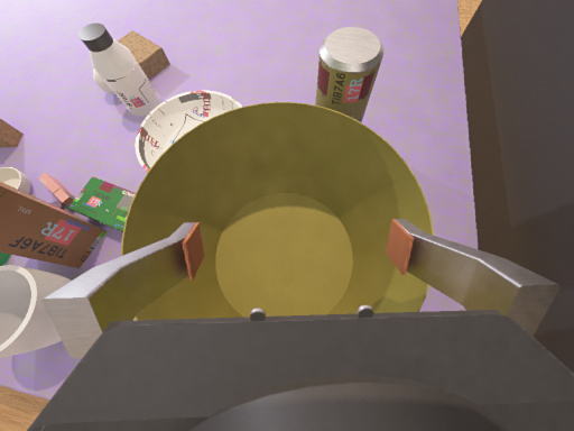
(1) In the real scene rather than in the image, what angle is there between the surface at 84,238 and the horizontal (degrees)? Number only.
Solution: 90
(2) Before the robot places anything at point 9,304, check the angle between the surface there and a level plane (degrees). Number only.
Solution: 83
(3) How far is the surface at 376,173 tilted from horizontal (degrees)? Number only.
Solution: 79
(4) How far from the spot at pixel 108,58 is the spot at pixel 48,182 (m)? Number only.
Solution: 0.166
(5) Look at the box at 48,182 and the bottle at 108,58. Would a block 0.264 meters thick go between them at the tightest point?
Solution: No.
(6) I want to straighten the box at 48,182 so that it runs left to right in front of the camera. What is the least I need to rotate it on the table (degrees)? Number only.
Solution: 38
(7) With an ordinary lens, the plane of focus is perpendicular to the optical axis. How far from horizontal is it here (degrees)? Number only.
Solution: 22
